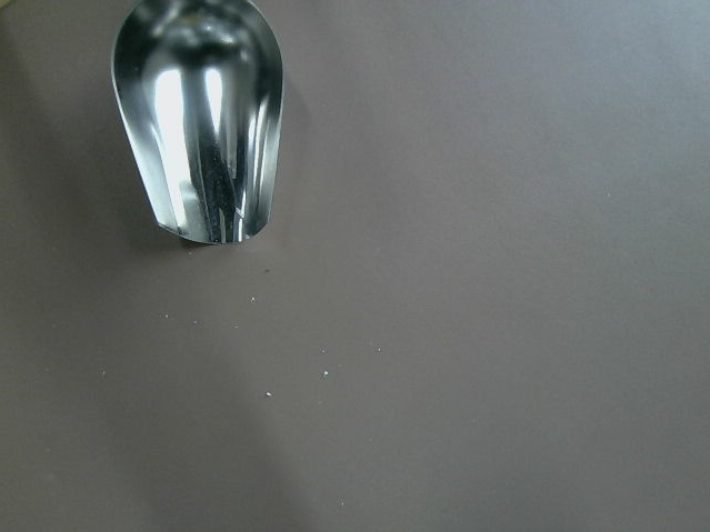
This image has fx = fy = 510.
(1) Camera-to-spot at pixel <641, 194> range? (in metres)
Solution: ~0.340 metres
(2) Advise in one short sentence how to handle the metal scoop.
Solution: Hold it gently and keep clear of its thin front edge.
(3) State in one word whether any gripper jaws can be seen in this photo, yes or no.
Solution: No
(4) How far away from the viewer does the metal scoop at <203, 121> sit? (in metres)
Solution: ~0.305 metres
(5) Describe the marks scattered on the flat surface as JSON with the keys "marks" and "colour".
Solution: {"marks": "tiny specks", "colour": "white"}
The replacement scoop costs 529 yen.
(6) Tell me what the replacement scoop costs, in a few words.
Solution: 529 yen
